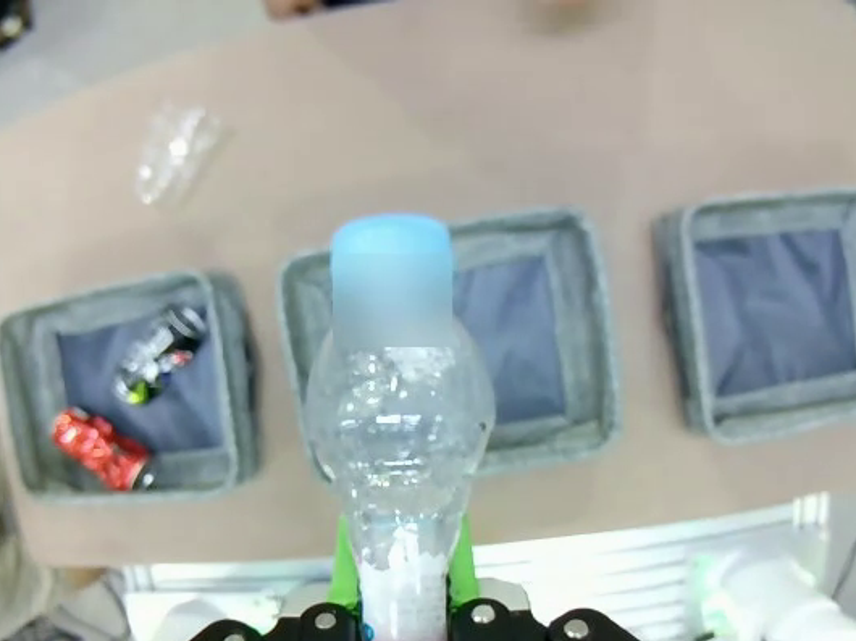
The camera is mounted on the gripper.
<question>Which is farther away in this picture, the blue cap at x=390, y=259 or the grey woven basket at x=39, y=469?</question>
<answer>grey woven basket</answer>
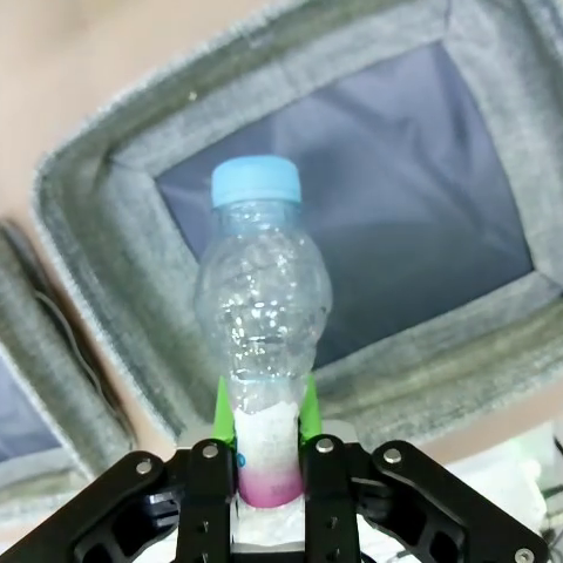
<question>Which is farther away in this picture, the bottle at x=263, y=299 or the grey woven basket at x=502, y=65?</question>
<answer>grey woven basket</answer>
